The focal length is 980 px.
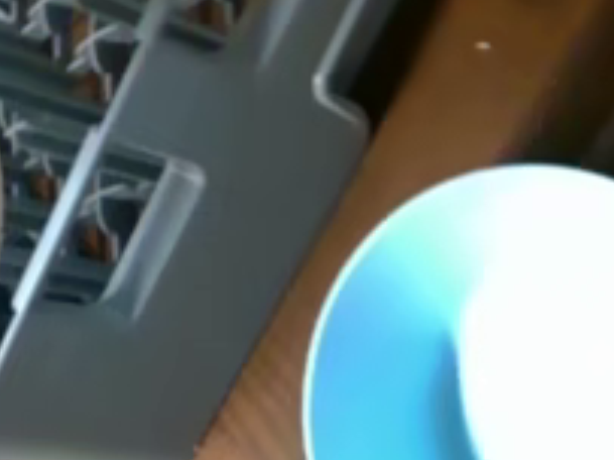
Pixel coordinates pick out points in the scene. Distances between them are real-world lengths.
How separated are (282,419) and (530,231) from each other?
11.8cm

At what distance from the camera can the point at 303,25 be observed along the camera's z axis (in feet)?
1.029

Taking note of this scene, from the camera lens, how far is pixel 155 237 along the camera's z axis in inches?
12.74

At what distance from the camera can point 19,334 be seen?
307 millimetres

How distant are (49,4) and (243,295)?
7.76 inches

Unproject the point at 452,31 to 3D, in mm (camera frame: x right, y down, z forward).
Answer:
(45, -65, 340)

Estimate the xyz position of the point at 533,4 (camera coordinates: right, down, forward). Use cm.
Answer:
(6.7, -6.9, 32.3)

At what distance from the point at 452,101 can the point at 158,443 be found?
0.162 meters

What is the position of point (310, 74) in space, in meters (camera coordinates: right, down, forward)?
(0.000, -0.050, 0.324)

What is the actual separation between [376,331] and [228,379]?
95 mm

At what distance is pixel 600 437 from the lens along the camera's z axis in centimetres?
28.3

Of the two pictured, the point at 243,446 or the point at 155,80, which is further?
the point at 243,446

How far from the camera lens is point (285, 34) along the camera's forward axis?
311 mm

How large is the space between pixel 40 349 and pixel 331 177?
11.6 centimetres

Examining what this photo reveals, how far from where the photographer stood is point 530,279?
0.988 feet

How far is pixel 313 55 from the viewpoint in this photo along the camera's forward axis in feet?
1.053

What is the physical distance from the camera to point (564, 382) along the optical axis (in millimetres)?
292

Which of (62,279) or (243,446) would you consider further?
(243,446)

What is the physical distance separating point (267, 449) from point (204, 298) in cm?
6.0

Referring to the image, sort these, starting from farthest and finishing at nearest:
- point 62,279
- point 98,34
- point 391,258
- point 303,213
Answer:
1. point 98,34
2. point 303,213
3. point 62,279
4. point 391,258

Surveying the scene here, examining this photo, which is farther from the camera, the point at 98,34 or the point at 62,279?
the point at 98,34

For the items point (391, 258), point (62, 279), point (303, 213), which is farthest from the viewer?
point (303, 213)

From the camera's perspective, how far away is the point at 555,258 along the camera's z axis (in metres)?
0.296
